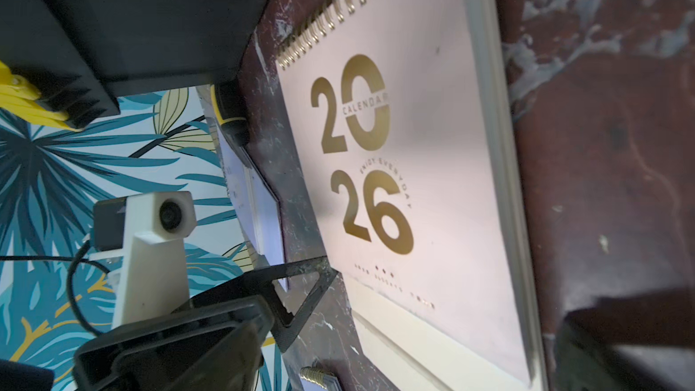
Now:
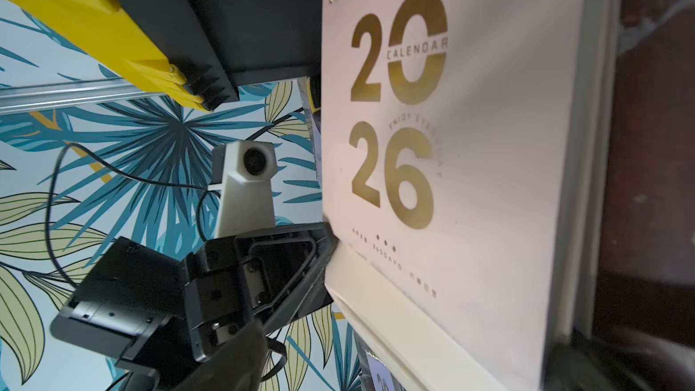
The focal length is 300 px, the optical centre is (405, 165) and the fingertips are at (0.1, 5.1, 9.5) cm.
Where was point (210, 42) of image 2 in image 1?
[77, 47]
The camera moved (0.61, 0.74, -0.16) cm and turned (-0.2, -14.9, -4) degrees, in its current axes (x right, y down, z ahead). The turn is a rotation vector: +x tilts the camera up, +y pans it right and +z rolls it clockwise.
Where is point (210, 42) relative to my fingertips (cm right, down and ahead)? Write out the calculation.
In image 1: (77, 47)
Lens distortion: small, but non-square pixels can throw off triangulation
Estimated depth ≈ 21.8 cm
Right of the camera ≈ -14.1 cm
Down from the camera ≈ -8.4 cm
From the fingertips = (right, down, depth) − fingertips = (-14.1, -8.4, 21.8) − (0.1, 5.1, 9.5) = (-14.2, -13.5, 12.3) cm
Is that point where the fingertips would close? no
